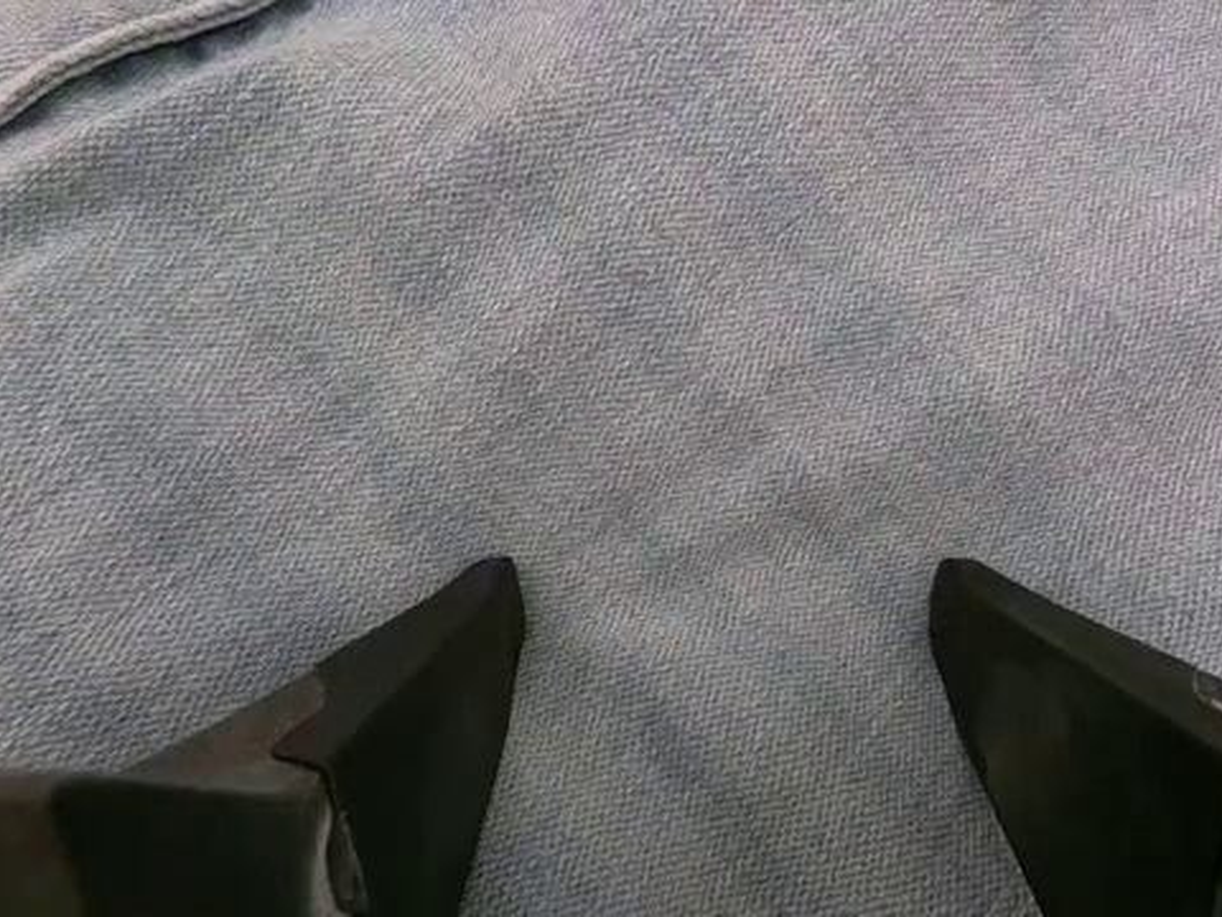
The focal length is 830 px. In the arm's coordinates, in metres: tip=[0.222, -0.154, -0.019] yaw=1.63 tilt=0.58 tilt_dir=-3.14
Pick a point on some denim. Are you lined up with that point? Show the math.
Denim: at (719, 304)
Where the gripper would land: (722, 611)
Offset right in the image ≈ 0.001 m
Offset up in the image ≈ 0.043 m
Image right, in the arm's axes = (cos(yaw), sin(yaw)) = (cos(1.63), sin(1.63)) = (-0.059, 0.998)
Image up, in the arm's axes = (-sin(yaw), cos(yaw)) = (-0.998, -0.059)
Move = offset right * image right + offset up * image up = 0.001 * (-0.059, 0.998) + 0.043 * (-0.998, -0.059) = (-0.043, -0.002) m
Target = tip + move = (0.222, -0.154) + (-0.043, -0.002) = (0.179, -0.156) m
Distance to move = sqrt((-0.043)^2 + (-0.002)^2) = 0.043 m
Lined up (within 0.02 m)? 0.043 >= 0.02, so no
